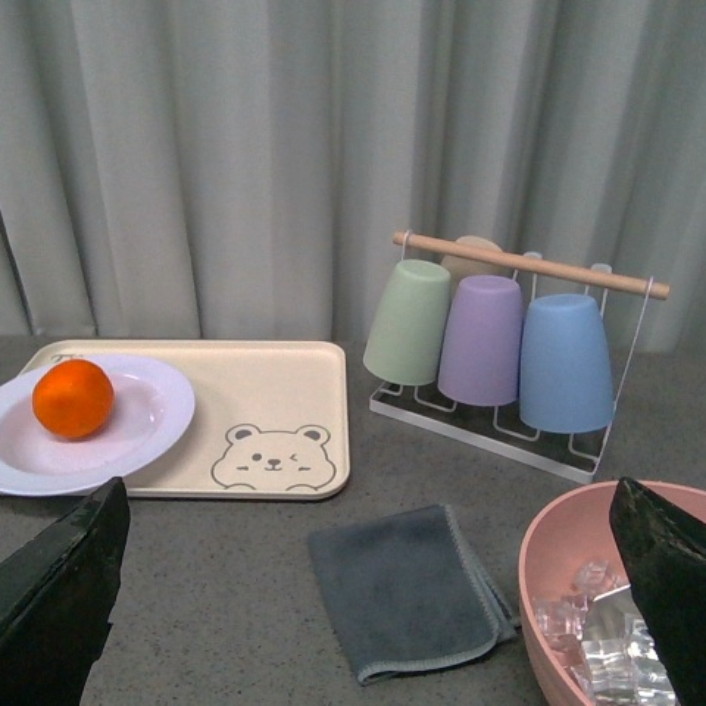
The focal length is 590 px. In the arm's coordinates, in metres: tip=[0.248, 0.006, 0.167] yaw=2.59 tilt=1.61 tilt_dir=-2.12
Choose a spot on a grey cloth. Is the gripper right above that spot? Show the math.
Grey cloth: at (412, 589)
Where the gripper would land: below the image
Error right in the image ≈ 0.058 m
Error up in the image ≈ 0.223 m
Image right, in the arm's axes = (cos(yaw), sin(yaw)) = (cos(2.59), sin(2.59)) = (-0.852, 0.524)
Image up, in the arm's axes = (-sin(yaw), cos(yaw)) = (-0.524, -0.852)
Move = error right × image right + error up × image up = 0.058 × (-0.852, 0.524) + 0.223 × (-0.524, -0.852) = (-0.166, -0.160) m
Goal = tip + move = (0.248, 0.006) + (-0.166, -0.160) = (0.082, -0.154) m
Length of the move = √((-0.166)² + (-0.160)²) = 0.231 m
Lined up (within 0.02 m)? 0.231 ≥ 0.02, so no
